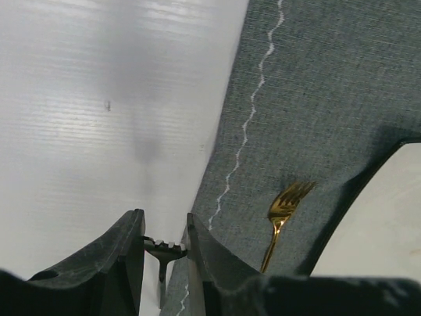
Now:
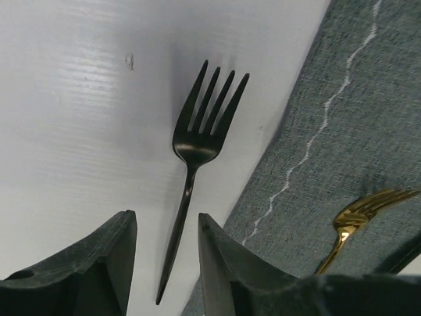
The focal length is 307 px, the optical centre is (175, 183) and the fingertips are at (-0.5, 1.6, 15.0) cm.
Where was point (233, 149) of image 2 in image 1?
[185, 163]
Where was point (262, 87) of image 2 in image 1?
[199, 117]
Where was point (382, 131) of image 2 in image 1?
[284, 142]
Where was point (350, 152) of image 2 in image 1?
[267, 159]
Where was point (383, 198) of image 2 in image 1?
[296, 191]
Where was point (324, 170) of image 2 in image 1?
[252, 174]
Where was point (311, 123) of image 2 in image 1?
[236, 140]
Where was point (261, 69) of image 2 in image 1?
[196, 106]
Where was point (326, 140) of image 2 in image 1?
[249, 151]
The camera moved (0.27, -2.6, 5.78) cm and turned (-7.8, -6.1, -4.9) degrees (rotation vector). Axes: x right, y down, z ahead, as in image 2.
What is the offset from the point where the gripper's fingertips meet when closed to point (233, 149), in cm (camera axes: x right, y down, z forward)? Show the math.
Same point in image 1: (185, 163)
Lens distortion: small
With the camera's turn undone = (185, 163) rotated by (7.8, 6.1, 4.9) degrees = (222, 122)
Parallax in y = 122 − 149 = -27 px
Pixels from centre = 122 − 183 = -61 px
Depth = (focal length × move down − pixels from centre × move ahead) ÷ parallax = (307 × (-2.6) − (-61) × 5.78) ÷ (-27) = (-798.2 − (-352.58)) ÷ (-27) = -445.62 ÷ (-27) = 16.5 cm
Right of the camera = (x − centre x) × depth ÷ focal length = (233 − 175) × 16.5 ÷ 307 = 3.1 cm
Down from the camera = (y − centre y) × depth ÷ focal length = (149 − 183) × 16.5 ÷ 307 = -1.8 cm
From the fingertips = (right, down, depth) − fingertips = (3.1, -1.8, 16.5) − (-0.5, 1.6, 15.0) = (3.6, -3.4, 1.5) cm
Between the fingers? no
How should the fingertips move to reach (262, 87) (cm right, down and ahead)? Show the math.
Same point in image 1: (199, 117)
Lens distortion: small
With the camera's turn undone = (199, 117) rotated by (7.8, 6.1, 4.9) degrees = (242, 74)
Parallax in x = 242 − 262 = -20 px
Pixels from centre = 242 − 175 = 67 px
Depth = (focal length × move right − pixels from centre × move ahead) ÷ parallax = (307 × 0.27 − 67 × 5.78) ÷ (-20) = (82.89 − 387.26) ÷ (-20) = -304.37 ÷ (-20) = 15.2 cm
Right of the camera = (x − centre x) × depth ÷ focal length = (262 − 175) × 15.2 ÷ 307 = 4.3 cm
Down from the camera = (y − centre y) × depth ÷ focal length = (87 − 183) × 15.2 ÷ 307 = -4.8 cm
From the fingertips = (right, down, depth) − fingertips = (4.3, -4.8, 15.2) − (-0.5, 1.6, 15.0) = (4.8, -6.4, 0.2) cm
Between the fingers? no
